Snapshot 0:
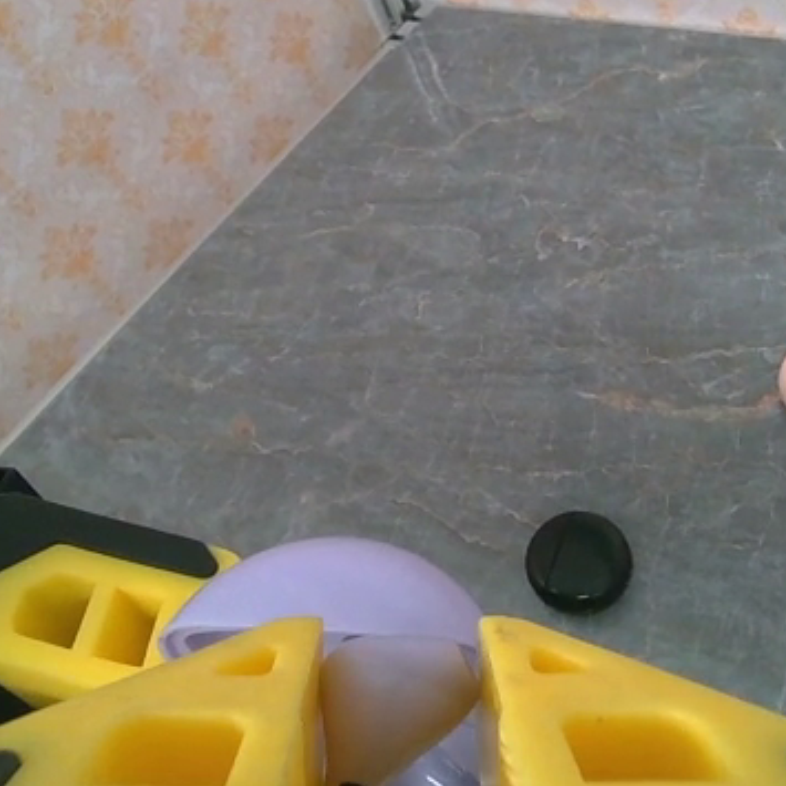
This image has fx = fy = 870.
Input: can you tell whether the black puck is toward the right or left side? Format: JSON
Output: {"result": "right"}
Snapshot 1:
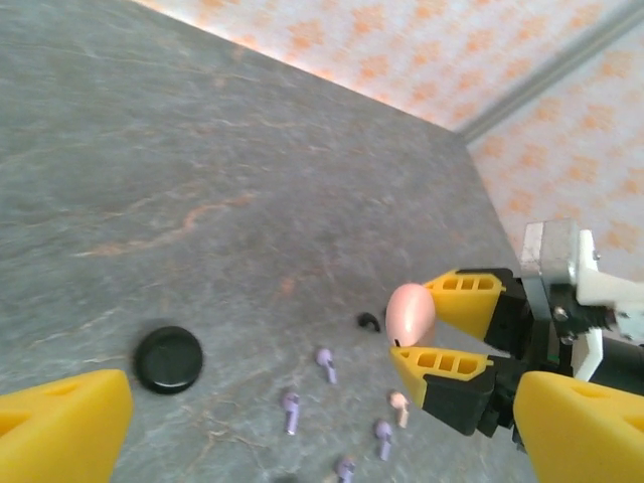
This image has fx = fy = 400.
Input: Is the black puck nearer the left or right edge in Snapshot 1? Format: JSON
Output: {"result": "left"}
